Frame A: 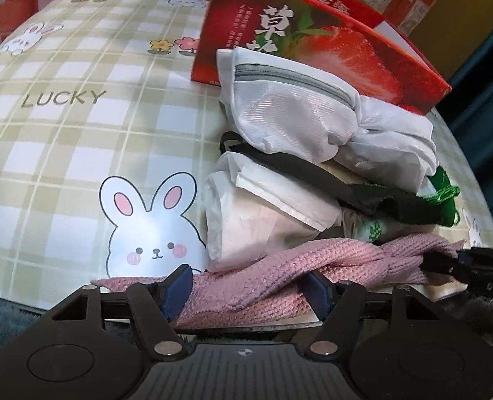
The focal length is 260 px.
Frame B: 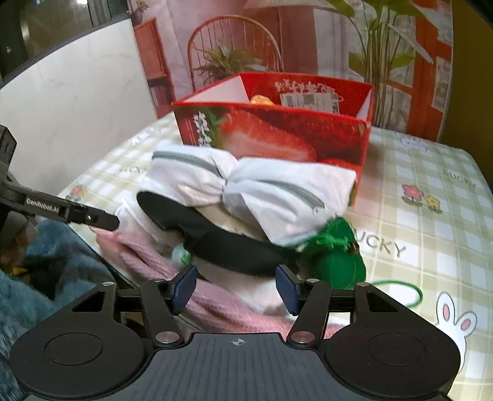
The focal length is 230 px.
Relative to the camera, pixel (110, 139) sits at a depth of 45.1 inches.
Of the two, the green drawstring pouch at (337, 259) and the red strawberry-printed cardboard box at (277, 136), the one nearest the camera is the green drawstring pouch.
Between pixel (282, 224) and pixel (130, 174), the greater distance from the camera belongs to pixel (130, 174).
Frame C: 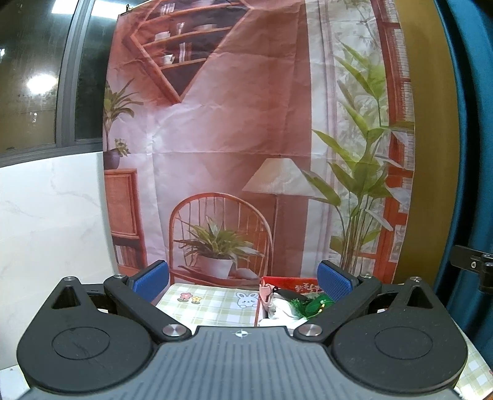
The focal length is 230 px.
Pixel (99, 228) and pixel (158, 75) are 31.3 inches apart.
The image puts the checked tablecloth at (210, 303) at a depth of 26.1 inches.
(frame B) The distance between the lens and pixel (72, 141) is 39.2 inches.
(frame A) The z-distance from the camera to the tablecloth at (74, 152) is 6.3 inches.
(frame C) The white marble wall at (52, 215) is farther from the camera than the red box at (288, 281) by 7.9 inches.
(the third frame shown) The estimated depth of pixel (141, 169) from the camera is 31.9 inches.
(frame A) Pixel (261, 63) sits 6.2 inches from the camera.
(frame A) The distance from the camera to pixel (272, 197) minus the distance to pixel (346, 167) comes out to -3.8 inches.
